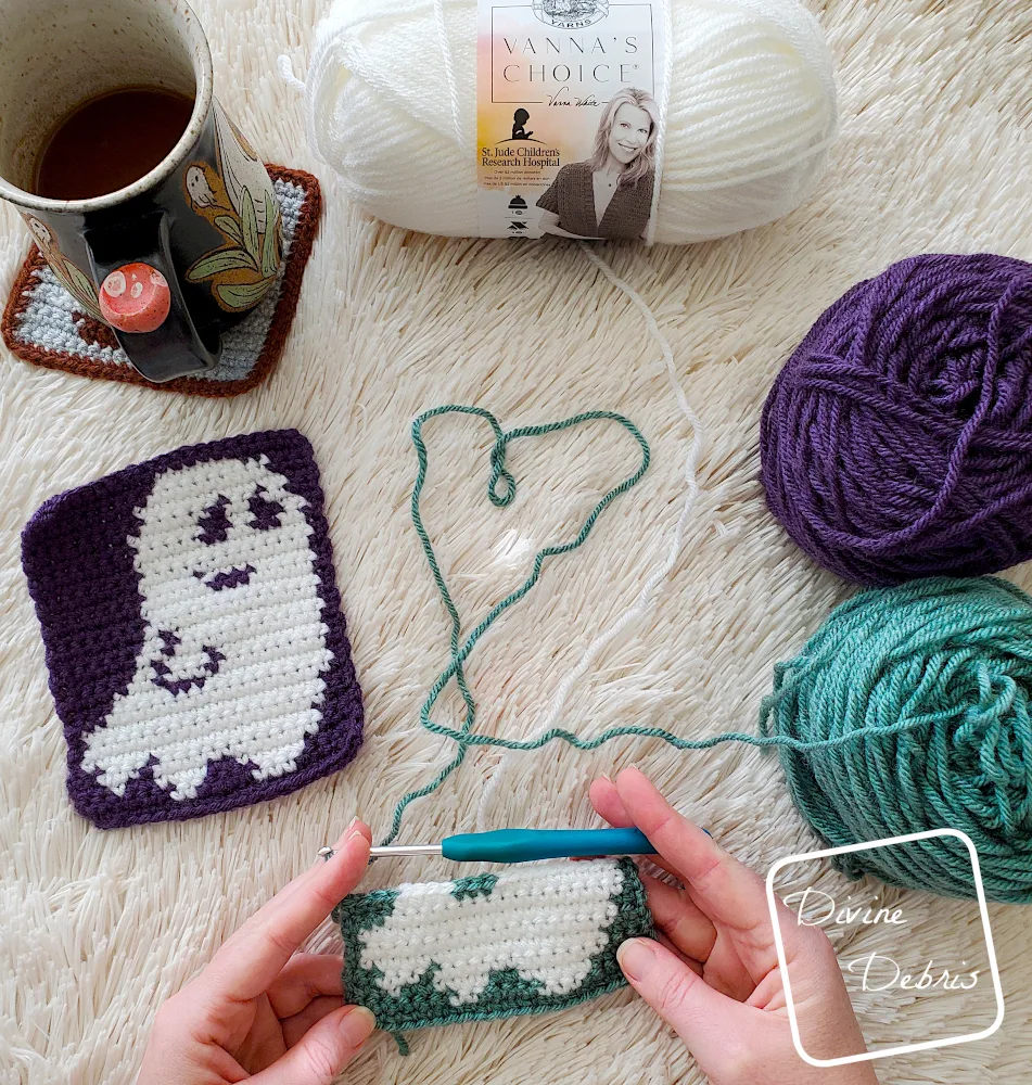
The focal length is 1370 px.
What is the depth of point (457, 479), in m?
0.525
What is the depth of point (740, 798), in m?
0.512
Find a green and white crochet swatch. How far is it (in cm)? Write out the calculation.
Location: (489, 943)
Endpoints: (344, 969), (650, 915)
Apparent span = √((650 − 344)² + (969 − 915)²) = 311 px
Actual span ≈ 11.1 cm
Depth = focal length × actual span ÷ apparent span = 1370 × 11.1 ÷ 311 = 48.9 cm
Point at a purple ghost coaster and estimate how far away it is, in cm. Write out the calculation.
Location: (194, 632)
Endpoints: (194, 814), (198, 446)
Apparent span = √((198 − 194)² + (814 − 446)²) = 368 px
Actual span ≈ 13.9 cm
Depth = focal length × actual span ÷ apparent span = 1370 × 13.9 ÷ 368 = 51.7 cm
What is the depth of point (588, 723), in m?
0.512
